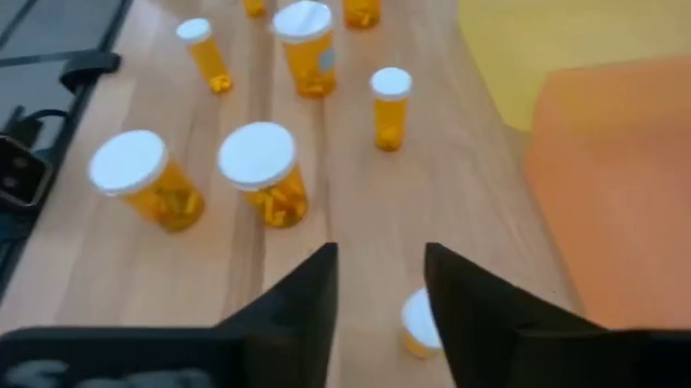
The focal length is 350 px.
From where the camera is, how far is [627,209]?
0.234 metres

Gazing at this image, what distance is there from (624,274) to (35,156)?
40.5 cm

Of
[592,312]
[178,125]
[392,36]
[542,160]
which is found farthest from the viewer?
[392,36]

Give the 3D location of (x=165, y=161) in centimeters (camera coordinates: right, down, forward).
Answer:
(-11.2, -2.2, 21.4)

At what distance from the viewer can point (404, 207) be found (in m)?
0.251

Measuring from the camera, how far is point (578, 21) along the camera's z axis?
33.6 centimetres

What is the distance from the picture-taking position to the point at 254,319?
0.060 metres

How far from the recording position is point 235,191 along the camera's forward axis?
0.270 metres

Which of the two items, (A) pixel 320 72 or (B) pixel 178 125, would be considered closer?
(A) pixel 320 72

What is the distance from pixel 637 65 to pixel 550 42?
0.128m

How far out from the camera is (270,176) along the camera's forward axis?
194 mm

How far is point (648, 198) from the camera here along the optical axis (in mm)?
236

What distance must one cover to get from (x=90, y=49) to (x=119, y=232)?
0.243 metres

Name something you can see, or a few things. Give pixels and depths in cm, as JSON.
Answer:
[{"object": "small bottle", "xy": [417, 323], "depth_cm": 15.5}]

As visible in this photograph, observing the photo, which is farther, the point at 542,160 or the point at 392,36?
the point at 392,36

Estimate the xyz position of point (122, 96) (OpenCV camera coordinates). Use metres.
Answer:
(-0.221, -0.098, 0.340)

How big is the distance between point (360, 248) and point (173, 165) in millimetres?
135

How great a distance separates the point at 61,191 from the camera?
286 millimetres
